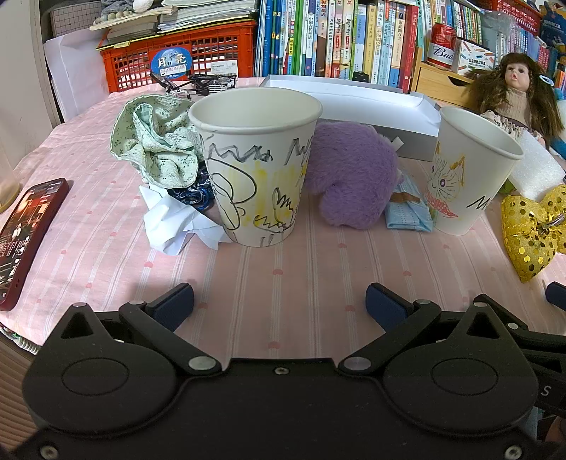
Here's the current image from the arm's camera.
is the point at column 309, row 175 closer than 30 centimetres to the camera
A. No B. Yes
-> B.
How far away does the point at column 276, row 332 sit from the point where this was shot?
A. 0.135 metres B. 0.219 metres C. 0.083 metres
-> A.
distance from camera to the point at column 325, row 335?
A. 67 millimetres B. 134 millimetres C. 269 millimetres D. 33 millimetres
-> B.
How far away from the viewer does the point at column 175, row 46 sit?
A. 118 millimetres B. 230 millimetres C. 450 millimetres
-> C.
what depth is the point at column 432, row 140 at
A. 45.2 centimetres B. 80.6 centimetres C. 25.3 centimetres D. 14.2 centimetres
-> C.
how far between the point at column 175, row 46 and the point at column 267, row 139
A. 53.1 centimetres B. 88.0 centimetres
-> A.
